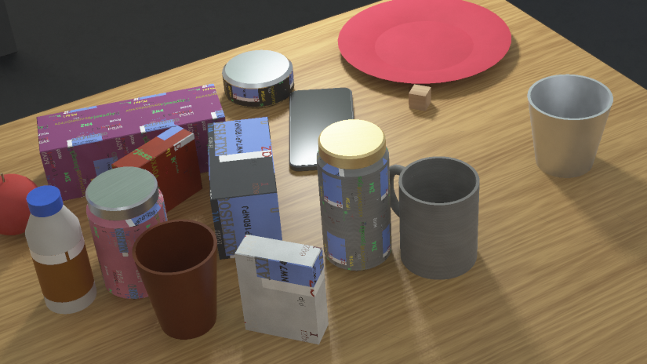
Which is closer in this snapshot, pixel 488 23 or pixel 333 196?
pixel 333 196

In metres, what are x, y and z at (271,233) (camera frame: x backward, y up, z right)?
(-1.062, -0.050, -0.051)

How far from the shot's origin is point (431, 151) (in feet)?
3.94

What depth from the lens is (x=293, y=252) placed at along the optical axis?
36.81 inches

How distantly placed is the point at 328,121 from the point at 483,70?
0.20 metres

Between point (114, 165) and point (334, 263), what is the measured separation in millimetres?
243

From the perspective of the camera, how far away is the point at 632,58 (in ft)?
8.98

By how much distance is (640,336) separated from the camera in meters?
0.96

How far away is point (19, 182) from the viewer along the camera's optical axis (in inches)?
43.46

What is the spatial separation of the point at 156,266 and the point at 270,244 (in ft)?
0.39

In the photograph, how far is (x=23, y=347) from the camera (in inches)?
39.17

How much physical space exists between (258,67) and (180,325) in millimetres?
421

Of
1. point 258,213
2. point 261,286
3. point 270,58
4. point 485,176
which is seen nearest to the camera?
point 261,286

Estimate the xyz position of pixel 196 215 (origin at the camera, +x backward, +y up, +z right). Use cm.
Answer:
(-113.5, -3.5, -13.3)

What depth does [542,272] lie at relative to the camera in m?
1.03

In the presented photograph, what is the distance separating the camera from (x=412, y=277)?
103.9 centimetres

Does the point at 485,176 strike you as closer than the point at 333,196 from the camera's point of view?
No
